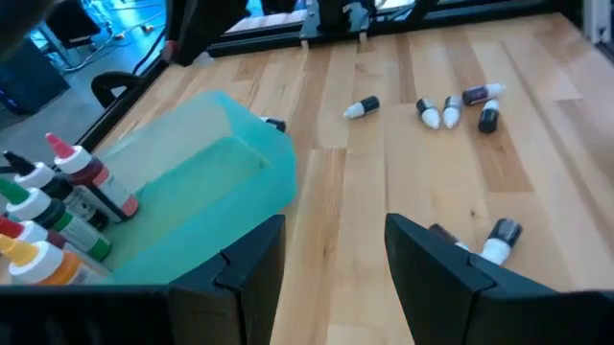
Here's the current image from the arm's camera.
(1) how far is the hand from the yellow cap at <20, 250> at the finger tips
Solution: Approximately 23.4 centimetres
(2) To center the gripper on the small dark food coloring bottle at <103, 191>, go left or right?
Solution: Left
(3) How much reach is still needed along the approach axis to get level with the small dark food coloring bottle at <103, 191>?
Solution: Approximately 20.2 centimetres
